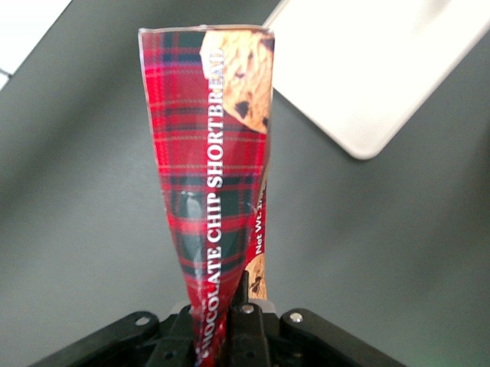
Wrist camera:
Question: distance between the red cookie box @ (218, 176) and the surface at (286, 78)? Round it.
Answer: 42cm.

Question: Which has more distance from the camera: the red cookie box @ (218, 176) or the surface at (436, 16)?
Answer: The surface at (436, 16).

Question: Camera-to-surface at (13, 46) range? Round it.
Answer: 46cm.

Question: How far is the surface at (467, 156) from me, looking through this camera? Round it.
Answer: 48cm.

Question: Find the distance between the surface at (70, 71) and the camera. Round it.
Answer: 46cm.

